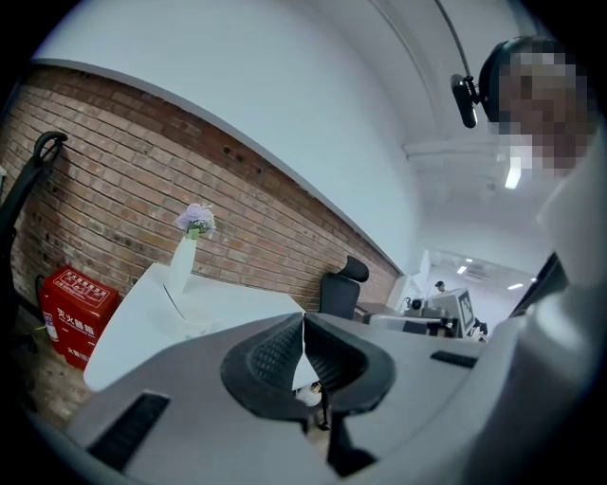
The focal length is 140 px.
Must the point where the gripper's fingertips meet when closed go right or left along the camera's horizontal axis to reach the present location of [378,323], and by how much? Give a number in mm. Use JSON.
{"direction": "right", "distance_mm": 81}

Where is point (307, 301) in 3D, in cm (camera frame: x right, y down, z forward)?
(3.0, 49.3, 113.5)

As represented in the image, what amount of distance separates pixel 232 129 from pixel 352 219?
931 millimetres

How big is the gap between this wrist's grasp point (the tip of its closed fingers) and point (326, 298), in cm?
100.9

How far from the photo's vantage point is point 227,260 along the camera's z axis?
70.7 cm

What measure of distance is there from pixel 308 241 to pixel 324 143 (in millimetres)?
648

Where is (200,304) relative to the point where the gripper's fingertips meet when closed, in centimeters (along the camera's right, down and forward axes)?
(-39.0, 17.7, 32.9)

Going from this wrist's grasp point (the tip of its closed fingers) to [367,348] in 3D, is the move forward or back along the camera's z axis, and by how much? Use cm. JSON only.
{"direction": "back", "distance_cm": 5.3}

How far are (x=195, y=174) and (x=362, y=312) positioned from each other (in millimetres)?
1824

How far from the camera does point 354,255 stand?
1402 mm

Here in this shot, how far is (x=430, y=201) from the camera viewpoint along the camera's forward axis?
239.7 centimetres

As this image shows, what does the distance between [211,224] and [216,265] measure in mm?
333

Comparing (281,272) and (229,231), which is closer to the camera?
(229,231)

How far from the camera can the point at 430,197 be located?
2310 millimetres

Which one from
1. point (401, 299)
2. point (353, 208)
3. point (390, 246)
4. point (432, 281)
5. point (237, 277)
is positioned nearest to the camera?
point (237, 277)

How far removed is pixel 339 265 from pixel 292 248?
1.799ft

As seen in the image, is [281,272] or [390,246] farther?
[390,246]

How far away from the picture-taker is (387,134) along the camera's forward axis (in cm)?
118.7

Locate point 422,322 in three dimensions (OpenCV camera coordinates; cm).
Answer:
(14.6, 9.9, 13.3)

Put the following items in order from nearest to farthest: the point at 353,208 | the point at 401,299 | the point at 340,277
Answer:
the point at 353,208, the point at 340,277, the point at 401,299

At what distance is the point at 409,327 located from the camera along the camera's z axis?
0.446 ft

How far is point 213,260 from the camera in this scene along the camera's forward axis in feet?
2.186

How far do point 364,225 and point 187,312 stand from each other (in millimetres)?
1262

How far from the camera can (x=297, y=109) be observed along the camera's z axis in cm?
60.8

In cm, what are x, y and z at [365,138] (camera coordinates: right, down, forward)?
(50.8, -85.9, 97.9)

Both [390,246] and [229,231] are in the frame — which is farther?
[390,246]

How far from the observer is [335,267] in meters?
1.257
